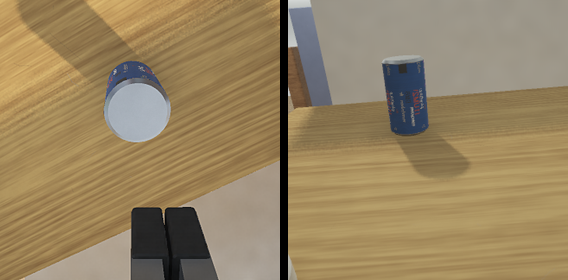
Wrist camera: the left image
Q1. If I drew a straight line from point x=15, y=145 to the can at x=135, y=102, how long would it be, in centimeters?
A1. About 22.7 centimeters, straight-line.

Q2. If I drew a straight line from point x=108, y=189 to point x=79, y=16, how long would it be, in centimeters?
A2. About 25.0 centimeters, straight-line.

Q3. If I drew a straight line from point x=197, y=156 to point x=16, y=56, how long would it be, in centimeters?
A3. About 28.6 centimeters, straight-line.

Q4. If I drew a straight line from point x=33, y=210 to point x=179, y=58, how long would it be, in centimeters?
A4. About 31.9 centimeters, straight-line.

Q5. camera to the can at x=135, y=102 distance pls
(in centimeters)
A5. Depth: 29.0 centimeters.

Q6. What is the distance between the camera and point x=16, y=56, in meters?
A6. Maybe 0.380 meters.

